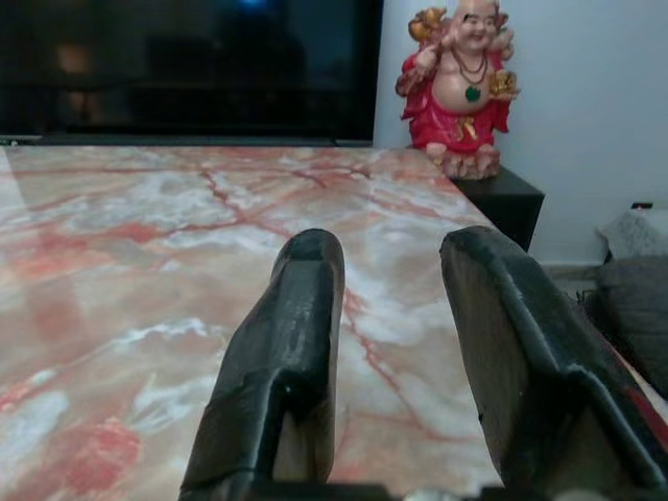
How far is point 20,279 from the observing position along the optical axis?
14.34 inches

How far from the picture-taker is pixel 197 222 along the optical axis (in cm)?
47.4

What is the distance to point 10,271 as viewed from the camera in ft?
1.227

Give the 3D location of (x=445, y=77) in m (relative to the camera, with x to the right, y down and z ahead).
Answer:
(0.286, -0.450, 1.093)

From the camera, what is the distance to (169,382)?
26.5 centimetres

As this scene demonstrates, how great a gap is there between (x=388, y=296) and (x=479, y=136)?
95.4 cm

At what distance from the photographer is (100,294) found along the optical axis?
1.132ft

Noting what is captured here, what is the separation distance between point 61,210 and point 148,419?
36.8cm

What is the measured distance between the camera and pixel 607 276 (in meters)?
0.843

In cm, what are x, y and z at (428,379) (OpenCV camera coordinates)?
(6.1, 8.5, 27.5)

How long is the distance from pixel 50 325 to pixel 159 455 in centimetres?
15.7

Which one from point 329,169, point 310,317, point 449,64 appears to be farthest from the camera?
point 449,64

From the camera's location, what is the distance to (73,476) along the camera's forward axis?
209 mm

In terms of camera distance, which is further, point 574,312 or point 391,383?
point 391,383

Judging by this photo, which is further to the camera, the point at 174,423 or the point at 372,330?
the point at 372,330

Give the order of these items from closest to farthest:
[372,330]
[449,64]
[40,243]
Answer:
[372,330] < [40,243] < [449,64]

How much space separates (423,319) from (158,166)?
51.9 centimetres

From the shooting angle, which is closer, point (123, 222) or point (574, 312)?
point (574, 312)

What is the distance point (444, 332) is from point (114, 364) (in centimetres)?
23.2

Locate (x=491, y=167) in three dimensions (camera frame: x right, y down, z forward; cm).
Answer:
(44.4, -23.4, 119.6)

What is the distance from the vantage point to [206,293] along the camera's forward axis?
1.149ft

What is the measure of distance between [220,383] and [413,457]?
196 mm

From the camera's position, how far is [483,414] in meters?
0.080
